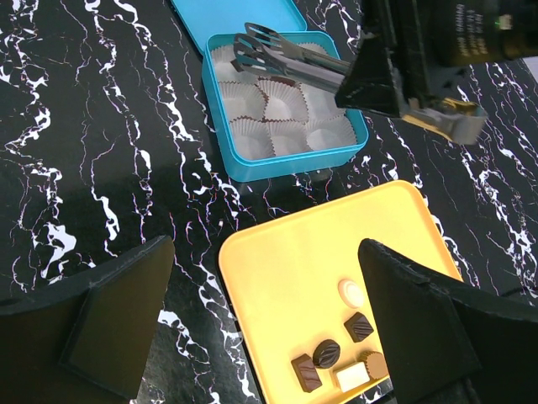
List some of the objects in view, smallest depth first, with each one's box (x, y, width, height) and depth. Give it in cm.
- dark chocolate candy: [292, 354, 30, 38]; 35.8 cm
- white chocolate candy: [335, 362, 35, 30]; 36.5 cm
- dark chocolate candy: [313, 339, 27, 30]; 36.9 cm
- dark chocolate candy: [345, 312, 29, 31]; 38.7 cm
- yellow tray: [219, 181, 243, 223]; 39.6 cm
- white chocolate candy: [338, 279, 27, 30]; 40.6 cm
- white paper candy cup: [230, 118, 45, 42]; 43.3 cm
- white paper candy cup: [267, 121, 45, 36]; 44.3 cm
- white paper candy cup: [219, 82, 47, 39]; 44.5 cm
- white paper candy cup: [211, 45, 47, 39]; 45.1 cm
- white paper candy cup: [258, 80, 51, 42]; 46.0 cm
- white paper candy cup: [306, 115, 50, 36]; 47.1 cm
- white paper candy cup: [298, 43, 31, 13]; 47.9 cm
- blue box: [172, 0, 196, 182]; 48.6 cm

